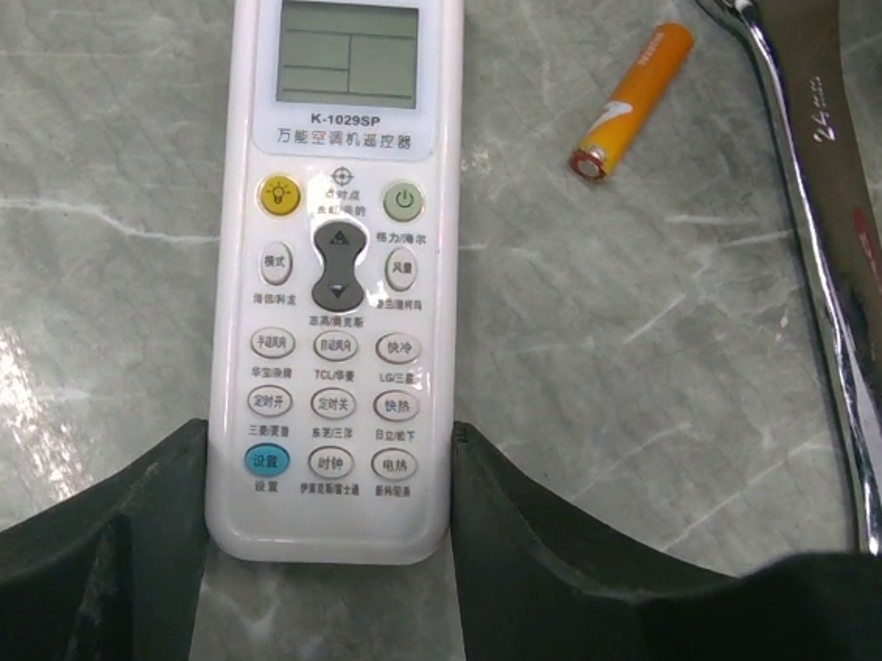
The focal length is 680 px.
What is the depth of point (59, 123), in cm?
15.8
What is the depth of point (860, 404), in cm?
16.4
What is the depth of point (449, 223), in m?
0.139
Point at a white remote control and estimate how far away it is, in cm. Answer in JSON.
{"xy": [335, 315], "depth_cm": 13.5}
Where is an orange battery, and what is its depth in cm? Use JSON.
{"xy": [638, 92], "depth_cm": 16.4}
